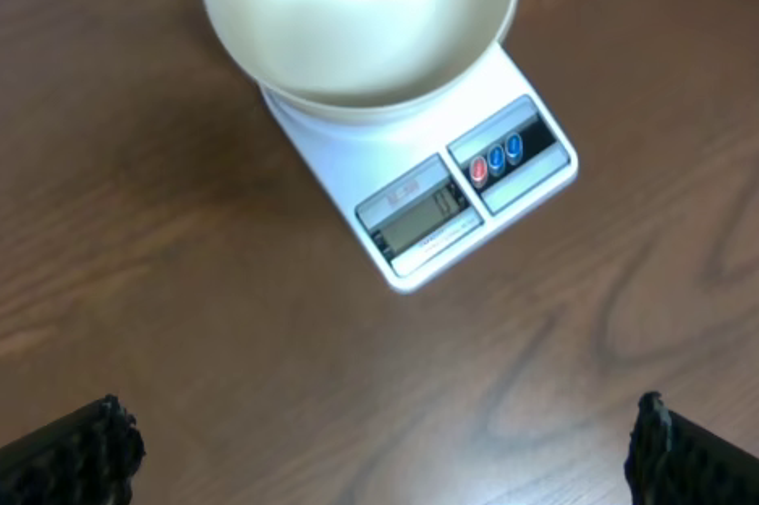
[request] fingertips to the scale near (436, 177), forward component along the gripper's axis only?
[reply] about 25.7 centimeters
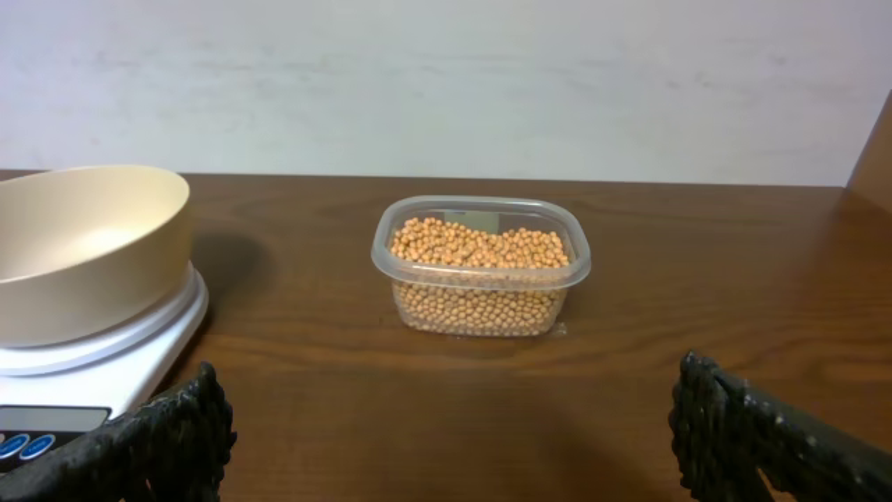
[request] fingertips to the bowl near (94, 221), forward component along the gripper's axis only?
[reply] about 26.9 centimeters
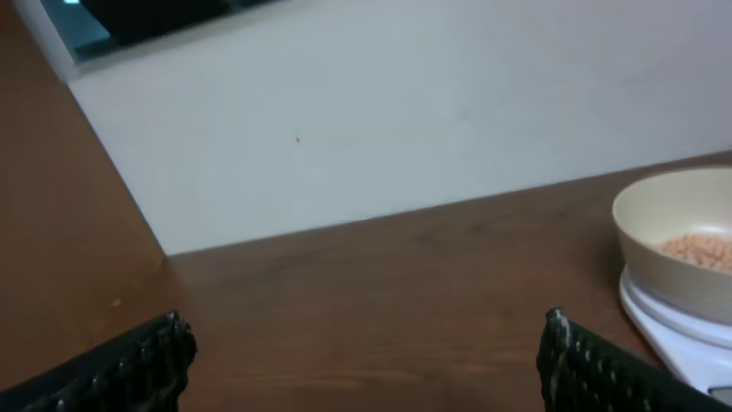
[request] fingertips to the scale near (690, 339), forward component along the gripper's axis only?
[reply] about 14.6 centimeters
